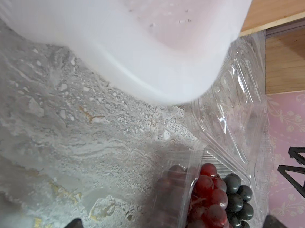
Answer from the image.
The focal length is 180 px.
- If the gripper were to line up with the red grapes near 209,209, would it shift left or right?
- Right.
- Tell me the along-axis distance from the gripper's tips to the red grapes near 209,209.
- About 4.1 centimeters.
